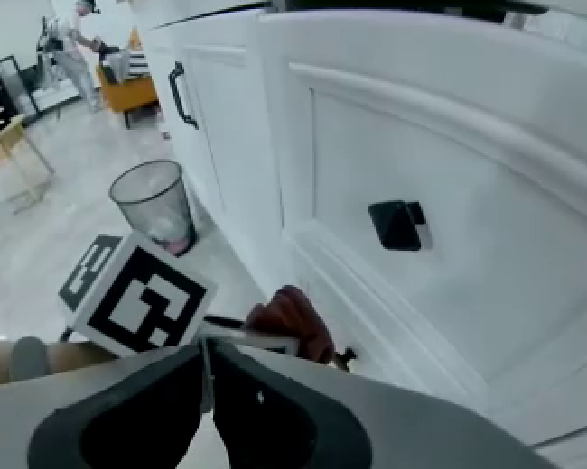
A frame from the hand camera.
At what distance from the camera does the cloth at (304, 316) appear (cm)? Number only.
25.3
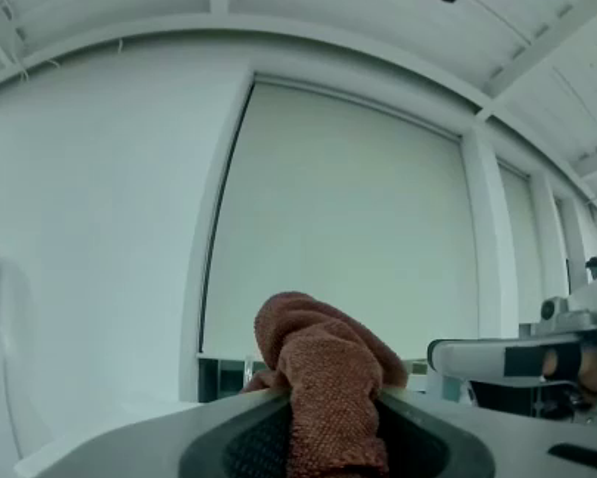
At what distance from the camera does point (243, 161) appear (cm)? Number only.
113.8
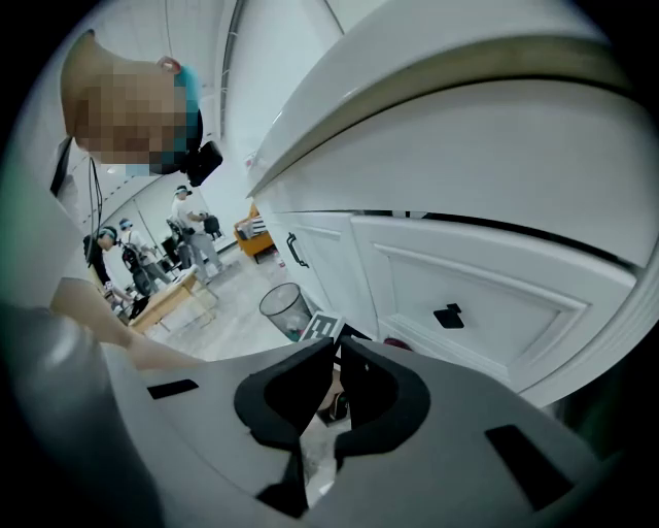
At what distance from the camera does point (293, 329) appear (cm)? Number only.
76.2
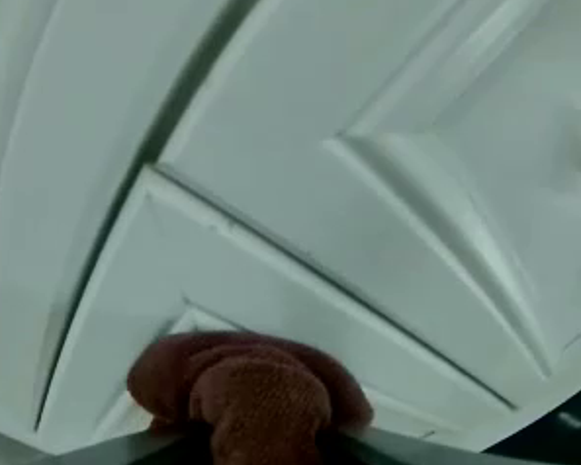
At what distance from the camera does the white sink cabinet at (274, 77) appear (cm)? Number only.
5.8
